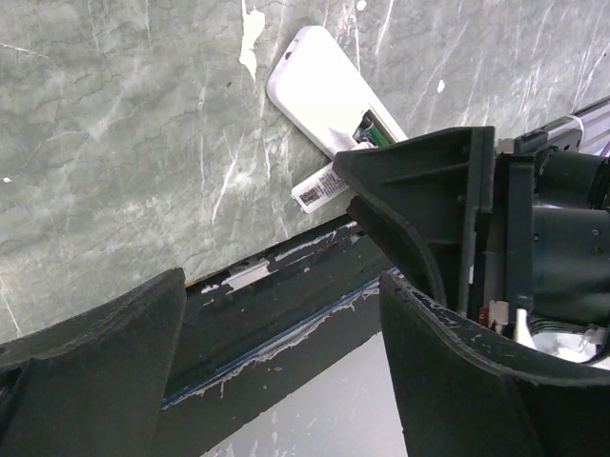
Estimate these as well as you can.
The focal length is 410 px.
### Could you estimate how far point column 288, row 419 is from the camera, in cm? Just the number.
32.1

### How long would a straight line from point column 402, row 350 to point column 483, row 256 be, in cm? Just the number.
8.9

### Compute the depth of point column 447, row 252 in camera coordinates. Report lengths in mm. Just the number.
184

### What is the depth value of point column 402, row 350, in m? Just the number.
0.114

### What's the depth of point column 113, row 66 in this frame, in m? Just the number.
0.177

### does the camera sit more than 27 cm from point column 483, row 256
Nope.

